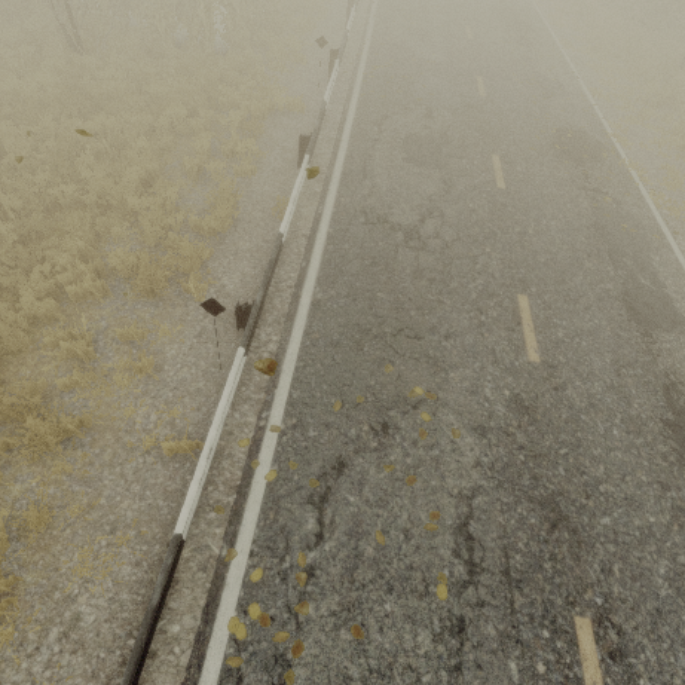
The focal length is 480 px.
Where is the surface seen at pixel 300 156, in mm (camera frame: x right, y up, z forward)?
(-918, 4088, 10512)

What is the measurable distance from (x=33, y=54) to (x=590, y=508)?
56.3 ft

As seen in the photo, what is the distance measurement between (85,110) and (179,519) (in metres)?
10.4

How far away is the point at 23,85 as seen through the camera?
10.8 meters

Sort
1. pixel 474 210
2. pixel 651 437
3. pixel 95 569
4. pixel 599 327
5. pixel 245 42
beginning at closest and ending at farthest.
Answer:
pixel 95 569
pixel 651 437
pixel 599 327
pixel 474 210
pixel 245 42

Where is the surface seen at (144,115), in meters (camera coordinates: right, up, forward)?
(-4.65, 5.35, 11.20)

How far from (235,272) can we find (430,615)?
5.93 metres

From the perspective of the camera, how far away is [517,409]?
6.64 metres

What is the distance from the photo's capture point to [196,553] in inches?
204

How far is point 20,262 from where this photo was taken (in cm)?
777

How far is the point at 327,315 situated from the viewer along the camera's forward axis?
7.55 m

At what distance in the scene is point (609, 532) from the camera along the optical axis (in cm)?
561

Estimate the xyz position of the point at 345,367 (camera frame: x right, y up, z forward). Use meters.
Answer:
(0.04, -0.37, 6.87)

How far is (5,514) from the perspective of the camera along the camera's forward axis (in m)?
4.81

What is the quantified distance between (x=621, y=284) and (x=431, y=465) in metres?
5.62

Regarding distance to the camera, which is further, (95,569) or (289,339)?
(289,339)

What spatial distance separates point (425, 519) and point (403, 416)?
4.55 ft

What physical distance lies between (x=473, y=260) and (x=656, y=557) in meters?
5.28

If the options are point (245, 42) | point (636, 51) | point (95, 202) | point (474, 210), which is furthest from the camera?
point (636, 51)

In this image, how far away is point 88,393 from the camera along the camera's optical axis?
6.37 m

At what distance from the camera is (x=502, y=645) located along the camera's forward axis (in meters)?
4.71

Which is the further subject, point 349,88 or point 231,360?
point 349,88

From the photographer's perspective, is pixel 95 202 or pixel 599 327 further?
pixel 95 202
